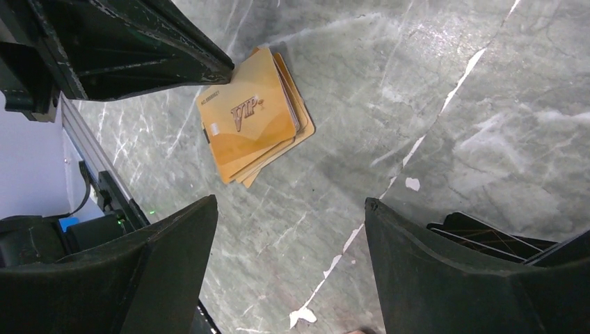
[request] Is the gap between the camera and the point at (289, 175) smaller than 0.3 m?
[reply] Yes.
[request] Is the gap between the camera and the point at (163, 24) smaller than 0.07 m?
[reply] No.
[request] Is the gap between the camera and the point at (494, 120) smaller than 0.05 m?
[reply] No.
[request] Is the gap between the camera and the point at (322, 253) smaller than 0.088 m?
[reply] No.
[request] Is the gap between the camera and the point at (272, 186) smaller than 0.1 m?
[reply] No.
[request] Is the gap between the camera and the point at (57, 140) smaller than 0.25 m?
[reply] No.
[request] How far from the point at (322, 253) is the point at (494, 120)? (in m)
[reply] 0.120 m.
